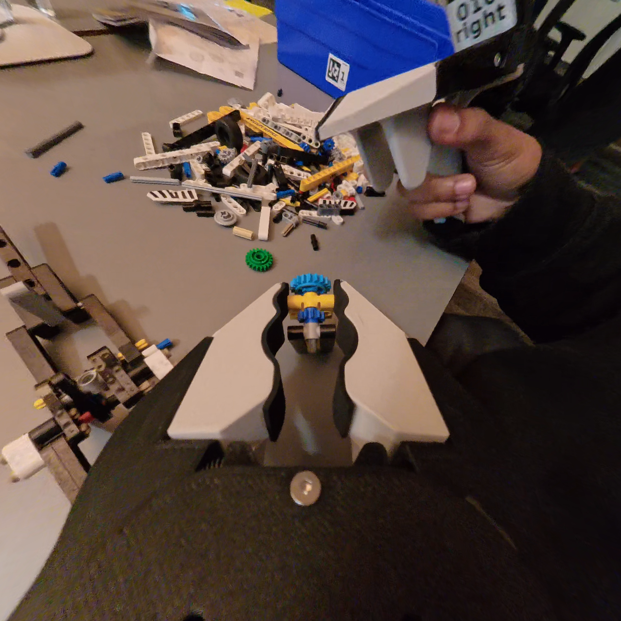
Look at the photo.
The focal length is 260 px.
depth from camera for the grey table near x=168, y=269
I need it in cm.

19.4 centimetres.

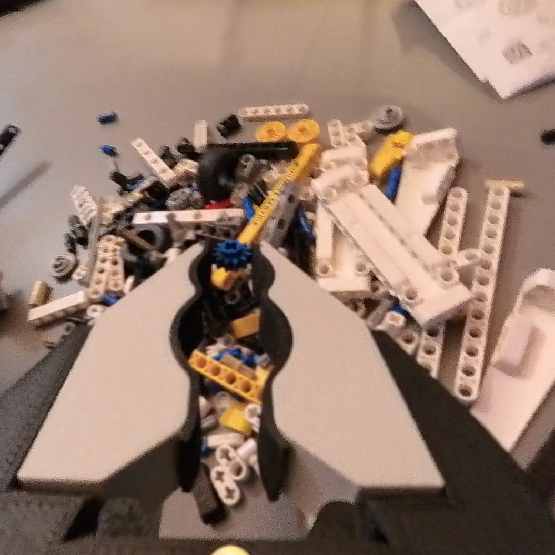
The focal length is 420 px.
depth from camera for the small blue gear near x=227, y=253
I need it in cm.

15.3 centimetres.

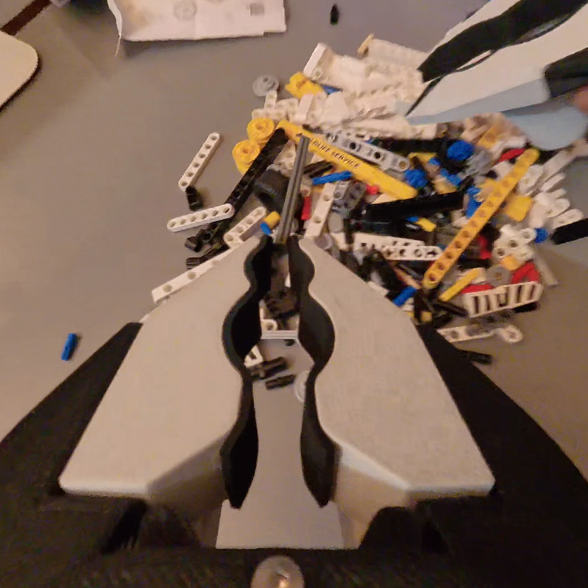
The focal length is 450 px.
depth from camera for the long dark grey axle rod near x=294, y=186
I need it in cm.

23.1 centimetres.

